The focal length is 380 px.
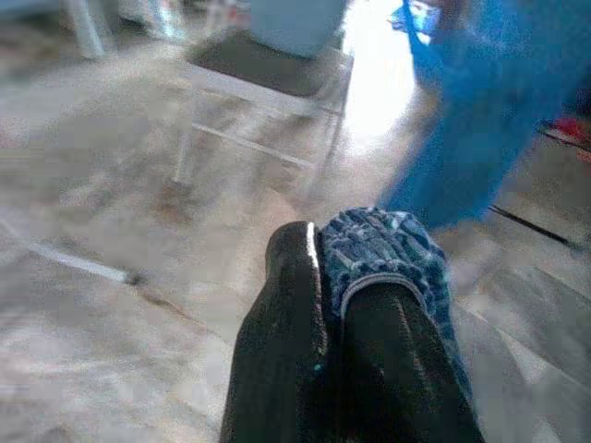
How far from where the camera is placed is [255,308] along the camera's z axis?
70 millimetres

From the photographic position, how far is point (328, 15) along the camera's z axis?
922 mm

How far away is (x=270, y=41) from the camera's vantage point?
0.99 metres

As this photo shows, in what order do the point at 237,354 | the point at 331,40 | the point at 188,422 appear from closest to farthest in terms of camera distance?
1. the point at 237,354
2. the point at 188,422
3. the point at 331,40

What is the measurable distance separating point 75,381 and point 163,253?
347 mm

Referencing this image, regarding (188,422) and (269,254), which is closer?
(269,254)

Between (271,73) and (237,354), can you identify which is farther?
(271,73)

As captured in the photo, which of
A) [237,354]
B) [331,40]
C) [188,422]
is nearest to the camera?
[237,354]

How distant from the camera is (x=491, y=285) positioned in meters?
1.11

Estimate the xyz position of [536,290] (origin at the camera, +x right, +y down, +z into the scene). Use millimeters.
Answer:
(708, 202, 1125)

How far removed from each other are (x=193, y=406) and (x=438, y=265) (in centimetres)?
84.4

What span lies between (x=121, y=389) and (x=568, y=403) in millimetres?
1034

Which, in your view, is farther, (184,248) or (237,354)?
(184,248)

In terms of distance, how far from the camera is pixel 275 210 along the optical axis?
1.16 metres

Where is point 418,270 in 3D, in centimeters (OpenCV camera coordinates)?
(2.4, 1.0, 7.5)

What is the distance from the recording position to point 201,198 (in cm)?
114.6

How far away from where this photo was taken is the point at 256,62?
3.060 ft

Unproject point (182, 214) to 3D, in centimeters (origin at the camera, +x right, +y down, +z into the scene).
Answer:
(-34.2, -2.4, 109.4)

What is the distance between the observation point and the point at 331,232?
0.09 meters

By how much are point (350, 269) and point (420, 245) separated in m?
0.02

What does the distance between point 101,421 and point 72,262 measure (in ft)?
1.16

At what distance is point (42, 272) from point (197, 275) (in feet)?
1.22

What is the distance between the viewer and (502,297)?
109.0 cm
